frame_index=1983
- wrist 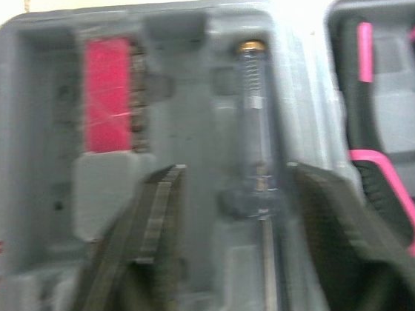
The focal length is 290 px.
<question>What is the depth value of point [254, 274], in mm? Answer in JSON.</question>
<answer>{"result_mm": 107}</answer>
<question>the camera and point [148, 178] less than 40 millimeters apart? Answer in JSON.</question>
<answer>{"result": false}</answer>
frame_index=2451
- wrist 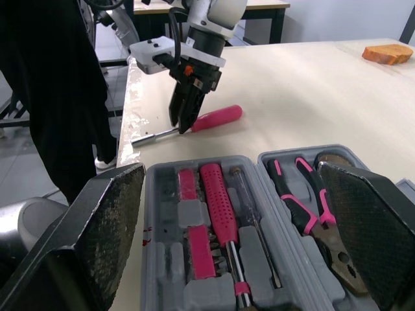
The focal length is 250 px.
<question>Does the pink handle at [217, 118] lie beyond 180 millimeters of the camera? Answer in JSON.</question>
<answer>{"result": true}</answer>
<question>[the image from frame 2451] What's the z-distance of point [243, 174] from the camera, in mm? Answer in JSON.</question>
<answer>{"result_mm": 281}</answer>
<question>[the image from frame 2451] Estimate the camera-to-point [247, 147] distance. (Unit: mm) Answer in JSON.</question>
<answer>{"result_mm": 341}</answer>
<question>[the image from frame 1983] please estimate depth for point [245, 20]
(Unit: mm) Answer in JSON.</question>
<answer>{"result_mm": 112}</answer>
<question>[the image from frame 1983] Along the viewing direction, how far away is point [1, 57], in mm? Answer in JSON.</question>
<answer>{"result_mm": 114}</answer>
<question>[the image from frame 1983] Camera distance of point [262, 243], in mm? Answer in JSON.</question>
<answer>{"result_mm": 108}</answer>
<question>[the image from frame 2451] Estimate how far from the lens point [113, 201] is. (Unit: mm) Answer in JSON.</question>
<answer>{"result_mm": 71}</answer>
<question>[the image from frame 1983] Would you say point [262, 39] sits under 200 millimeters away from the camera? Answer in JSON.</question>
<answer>{"result": true}</answer>
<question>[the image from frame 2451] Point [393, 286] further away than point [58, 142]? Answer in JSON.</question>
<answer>{"result": false}</answer>
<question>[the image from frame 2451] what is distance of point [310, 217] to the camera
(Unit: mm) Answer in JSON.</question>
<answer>{"result_mm": 227}</answer>
